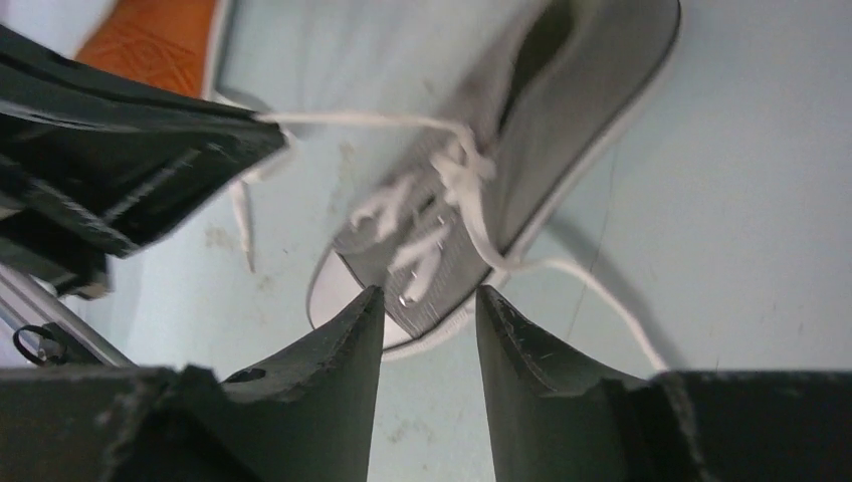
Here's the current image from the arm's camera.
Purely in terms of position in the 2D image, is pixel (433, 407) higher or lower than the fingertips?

Lower.

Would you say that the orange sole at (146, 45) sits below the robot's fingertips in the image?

No.

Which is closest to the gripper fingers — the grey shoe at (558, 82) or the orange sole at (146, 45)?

The grey shoe.

